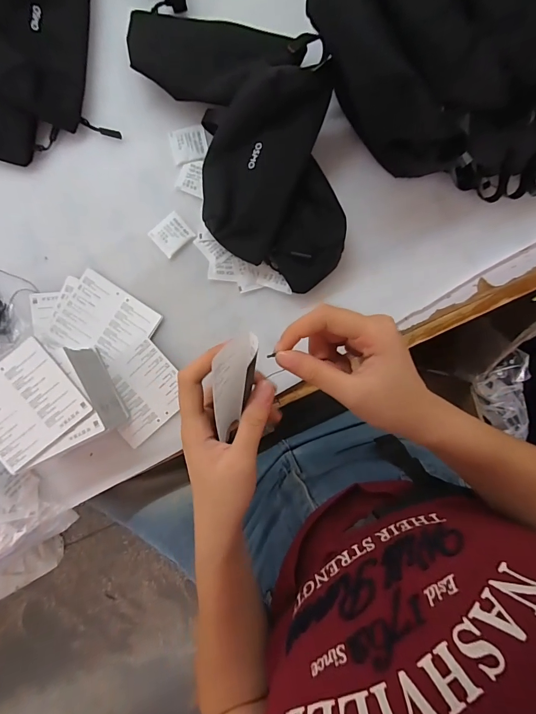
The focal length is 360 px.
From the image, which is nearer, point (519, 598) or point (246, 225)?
point (519, 598)

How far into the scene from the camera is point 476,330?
2.036ft

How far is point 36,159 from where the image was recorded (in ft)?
1.36

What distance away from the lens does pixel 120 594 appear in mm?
1168

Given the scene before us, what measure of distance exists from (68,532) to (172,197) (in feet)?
3.87

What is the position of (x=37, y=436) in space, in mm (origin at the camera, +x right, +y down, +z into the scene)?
(-221, 76, 349)

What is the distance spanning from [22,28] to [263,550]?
2.029 ft

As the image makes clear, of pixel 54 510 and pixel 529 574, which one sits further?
pixel 54 510

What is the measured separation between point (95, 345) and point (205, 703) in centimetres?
36.1

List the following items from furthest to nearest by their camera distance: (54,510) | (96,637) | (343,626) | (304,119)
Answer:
(96,637)
(54,510)
(304,119)
(343,626)

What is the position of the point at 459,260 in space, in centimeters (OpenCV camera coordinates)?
(23.0, -11.5, 43.1)

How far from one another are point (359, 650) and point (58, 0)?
66.7 centimetres

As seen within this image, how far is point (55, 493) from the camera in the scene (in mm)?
413

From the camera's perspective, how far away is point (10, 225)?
0.42m

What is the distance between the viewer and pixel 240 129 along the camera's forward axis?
14.33 inches

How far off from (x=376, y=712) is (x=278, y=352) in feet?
0.71

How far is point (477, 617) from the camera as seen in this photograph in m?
0.21

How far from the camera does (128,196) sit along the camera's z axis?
0.42 m

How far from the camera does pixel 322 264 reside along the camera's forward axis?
15.56 inches

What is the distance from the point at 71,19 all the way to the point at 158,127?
0.474 feet

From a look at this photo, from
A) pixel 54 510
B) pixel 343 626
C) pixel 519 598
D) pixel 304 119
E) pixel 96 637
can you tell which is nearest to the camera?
pixel 519 598

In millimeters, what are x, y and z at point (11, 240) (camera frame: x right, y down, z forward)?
(-294, -134, 417)

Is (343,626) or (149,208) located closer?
(343,626)
